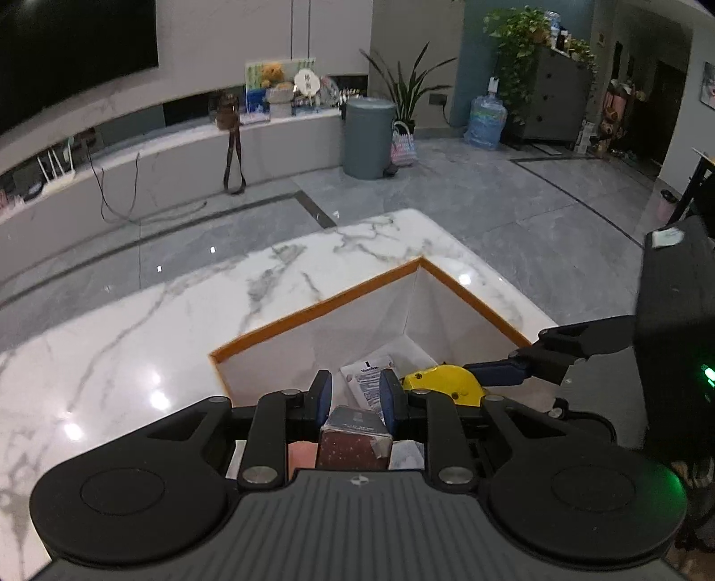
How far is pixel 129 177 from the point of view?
3.872 ft

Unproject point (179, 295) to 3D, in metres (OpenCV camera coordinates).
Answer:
(-0.254, -0.005, 0.424)

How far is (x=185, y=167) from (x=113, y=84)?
0.631 metres

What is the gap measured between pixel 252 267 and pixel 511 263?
41.67 inches

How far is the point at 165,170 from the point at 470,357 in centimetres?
152.8

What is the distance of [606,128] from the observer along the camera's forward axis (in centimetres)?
301.6

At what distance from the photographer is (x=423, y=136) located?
7.390 feet

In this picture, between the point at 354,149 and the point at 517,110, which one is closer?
the point at 354,149

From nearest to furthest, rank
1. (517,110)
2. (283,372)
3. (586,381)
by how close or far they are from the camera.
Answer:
(586,381), (283,372), (517,110)

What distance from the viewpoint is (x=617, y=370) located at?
11.9 cm

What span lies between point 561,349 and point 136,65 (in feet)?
5.801

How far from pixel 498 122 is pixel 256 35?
179.7 centimetres

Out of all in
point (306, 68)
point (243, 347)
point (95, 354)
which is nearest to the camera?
point (243, 347)

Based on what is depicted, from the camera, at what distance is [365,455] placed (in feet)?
0.317

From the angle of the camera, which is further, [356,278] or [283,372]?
[356,278]

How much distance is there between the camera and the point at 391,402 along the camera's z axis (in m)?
0.113

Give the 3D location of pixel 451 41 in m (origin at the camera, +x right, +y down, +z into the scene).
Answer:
(0.639, -1.794, 1.758)

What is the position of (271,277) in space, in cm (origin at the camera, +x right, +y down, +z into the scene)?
(-12.5, -2.9, 46.0)

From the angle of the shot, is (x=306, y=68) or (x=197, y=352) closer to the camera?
(x=197, y=352)

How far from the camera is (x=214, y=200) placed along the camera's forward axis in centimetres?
146.0

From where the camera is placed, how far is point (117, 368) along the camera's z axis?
0.328 m

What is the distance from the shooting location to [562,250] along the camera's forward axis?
1324 mm

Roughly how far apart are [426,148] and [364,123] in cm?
82.0
